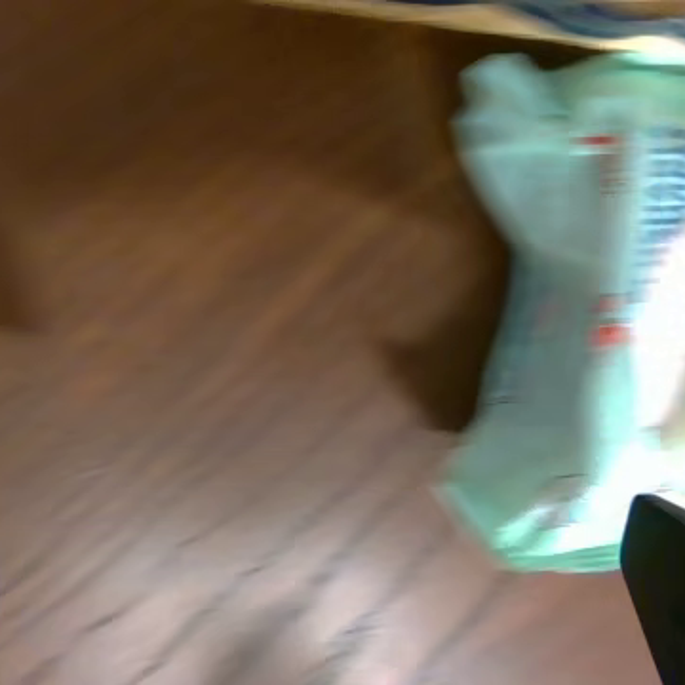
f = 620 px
[request] How far apart sideways are the gripper tips and the pale green packet @ (638,307), and in what direction, in cm? Roughly is fine.
[reply] right: 6
[request] Would a 2 cm advance of the TCP along its approach vector fall short of the pale green packet @ (638,307)? Answer yes or no.
[reply] yes
[request] How far is the pale green packet @ (638,307) displaced vertically from the end effector's aim, in the end effector frame, in cm? Roughly is fine.
[reply] up: 3
